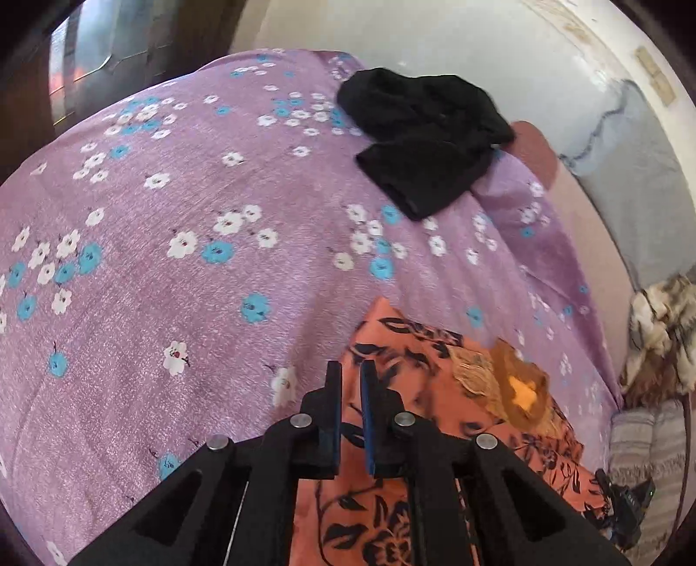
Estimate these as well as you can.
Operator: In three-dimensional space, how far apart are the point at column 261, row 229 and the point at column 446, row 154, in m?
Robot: 0.272 m.
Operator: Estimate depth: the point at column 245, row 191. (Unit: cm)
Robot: 22.3 cm.
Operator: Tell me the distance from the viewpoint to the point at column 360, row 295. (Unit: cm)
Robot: 23.2 cm.
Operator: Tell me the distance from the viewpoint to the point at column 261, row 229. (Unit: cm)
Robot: 21.4 cm.
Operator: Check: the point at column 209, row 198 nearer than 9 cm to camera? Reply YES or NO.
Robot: NO.
